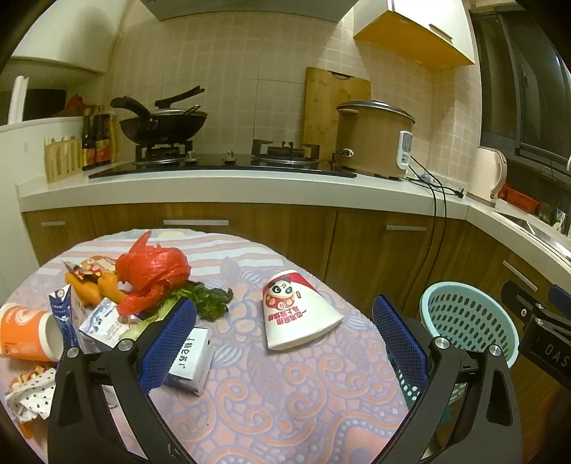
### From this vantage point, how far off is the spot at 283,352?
19.7 centimeters

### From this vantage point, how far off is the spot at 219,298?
22.7 centimeters

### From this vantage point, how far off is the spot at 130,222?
40.1 centimeters

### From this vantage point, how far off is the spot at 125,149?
78.6 centimeters

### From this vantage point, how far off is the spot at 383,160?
58.3 centimeters

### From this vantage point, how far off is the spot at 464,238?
52.7 centimeters

